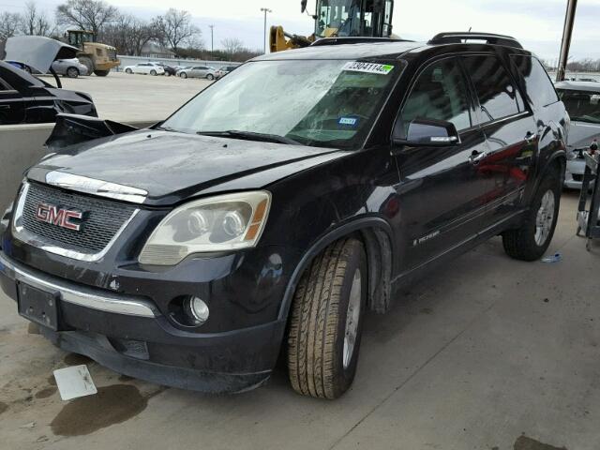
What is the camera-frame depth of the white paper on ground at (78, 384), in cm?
302.1
